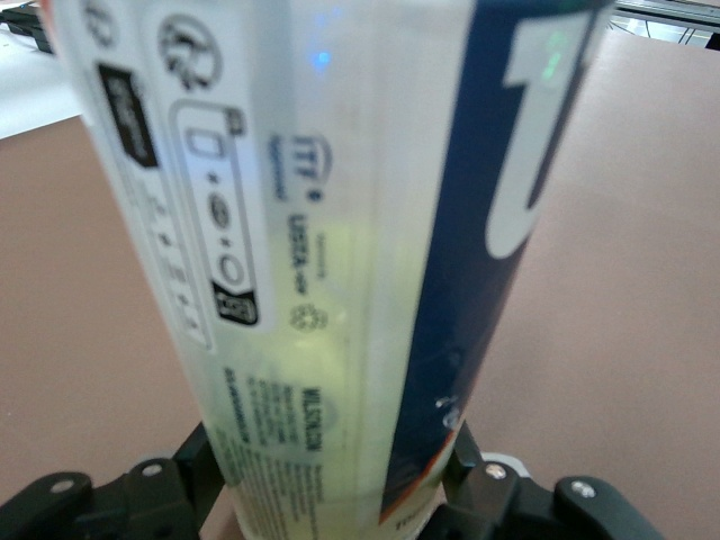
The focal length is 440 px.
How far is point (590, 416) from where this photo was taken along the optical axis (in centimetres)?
23.2

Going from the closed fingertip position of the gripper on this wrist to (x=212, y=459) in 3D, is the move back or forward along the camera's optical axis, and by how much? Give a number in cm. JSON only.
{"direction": "back", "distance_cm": 2.8}

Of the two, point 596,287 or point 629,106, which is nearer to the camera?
point 596,287

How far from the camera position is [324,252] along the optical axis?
6.2cm

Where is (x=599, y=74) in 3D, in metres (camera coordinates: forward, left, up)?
(0.713, -0.389, 0.330)

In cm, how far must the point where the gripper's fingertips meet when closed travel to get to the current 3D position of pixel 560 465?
12.0

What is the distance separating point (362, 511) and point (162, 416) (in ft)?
0.487

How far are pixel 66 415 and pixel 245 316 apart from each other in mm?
198

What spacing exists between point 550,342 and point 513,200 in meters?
0.233

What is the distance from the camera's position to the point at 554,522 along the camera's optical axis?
0.100m

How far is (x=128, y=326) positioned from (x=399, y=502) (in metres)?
0.209

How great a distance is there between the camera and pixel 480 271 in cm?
6.9

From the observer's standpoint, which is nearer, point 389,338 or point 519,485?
point 389,338

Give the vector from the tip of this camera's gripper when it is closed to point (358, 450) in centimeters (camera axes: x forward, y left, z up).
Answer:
(-7.7, -0.9, 2.7)

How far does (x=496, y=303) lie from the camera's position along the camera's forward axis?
0.079m

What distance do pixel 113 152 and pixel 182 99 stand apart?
0.016 metres

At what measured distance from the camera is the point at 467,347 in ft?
0.262

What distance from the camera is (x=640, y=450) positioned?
0.719ft

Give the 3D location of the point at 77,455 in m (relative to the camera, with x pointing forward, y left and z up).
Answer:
(0.196, 0.130, -0.082)

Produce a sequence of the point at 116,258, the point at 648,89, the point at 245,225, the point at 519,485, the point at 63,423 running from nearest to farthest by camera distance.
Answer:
the point at 245,225 < the point at 519,485 < the point at 63,423 < the point at 116,258 < the point at 648,89

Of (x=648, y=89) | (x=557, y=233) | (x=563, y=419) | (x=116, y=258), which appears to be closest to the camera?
(x=563, y=419)

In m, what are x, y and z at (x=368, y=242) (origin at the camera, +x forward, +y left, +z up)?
(0.062, -0.001, 0.005)

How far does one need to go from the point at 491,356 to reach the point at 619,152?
365mm

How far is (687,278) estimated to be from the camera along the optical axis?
328 mm

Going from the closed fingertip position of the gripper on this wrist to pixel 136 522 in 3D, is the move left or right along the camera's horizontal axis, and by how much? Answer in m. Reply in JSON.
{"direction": "left", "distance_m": 0.035}

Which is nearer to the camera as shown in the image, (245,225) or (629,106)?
(245,225)

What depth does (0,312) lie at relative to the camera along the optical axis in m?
0.255
